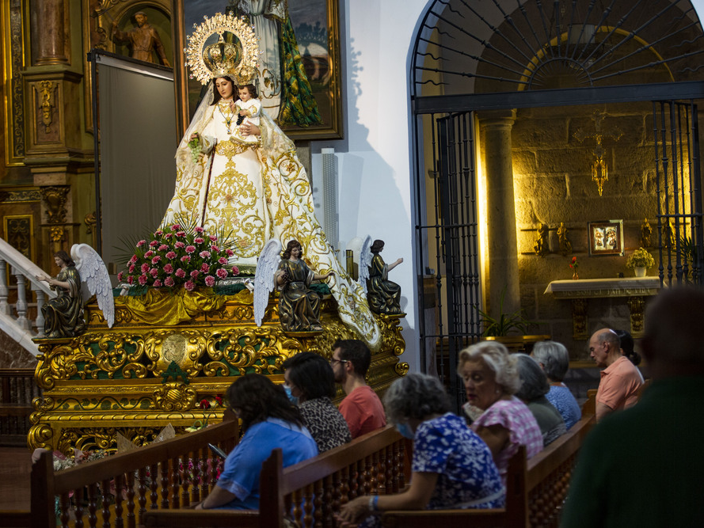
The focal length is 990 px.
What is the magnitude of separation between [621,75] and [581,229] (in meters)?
2.29

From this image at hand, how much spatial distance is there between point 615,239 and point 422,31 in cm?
553

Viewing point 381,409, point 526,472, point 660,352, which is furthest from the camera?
point 381,409

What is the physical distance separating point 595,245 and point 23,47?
8.22 m

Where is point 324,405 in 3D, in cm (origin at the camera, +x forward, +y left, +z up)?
(475, 13, -68)

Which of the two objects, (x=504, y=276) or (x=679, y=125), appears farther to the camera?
(x=504, y=276)

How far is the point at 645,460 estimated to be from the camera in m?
1.94

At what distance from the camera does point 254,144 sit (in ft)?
27.3

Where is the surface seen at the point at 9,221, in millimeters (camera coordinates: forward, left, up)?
(12785, 4415, 551)

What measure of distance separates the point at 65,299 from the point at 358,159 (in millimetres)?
3385

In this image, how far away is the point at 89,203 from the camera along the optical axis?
12564 millimetres

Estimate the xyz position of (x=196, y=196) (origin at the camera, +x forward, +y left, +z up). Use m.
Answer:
(8.45, 1.32, 0.57)

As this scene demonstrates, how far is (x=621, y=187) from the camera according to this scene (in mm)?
14361

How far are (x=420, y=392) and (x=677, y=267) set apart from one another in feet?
20.1

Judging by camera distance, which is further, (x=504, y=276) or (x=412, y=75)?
(x=504, y=276)

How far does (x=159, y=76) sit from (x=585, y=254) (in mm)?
6558

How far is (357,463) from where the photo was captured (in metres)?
4.61

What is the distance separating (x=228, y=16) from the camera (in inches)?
339

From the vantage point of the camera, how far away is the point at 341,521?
372 centimetres

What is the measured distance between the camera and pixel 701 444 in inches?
75.5

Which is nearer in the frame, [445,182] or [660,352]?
[660,352]

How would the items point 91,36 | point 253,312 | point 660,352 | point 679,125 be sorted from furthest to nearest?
point 91,36
point 679,125
point 253,312
point 660,352

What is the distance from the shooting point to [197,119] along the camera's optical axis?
8666 mm
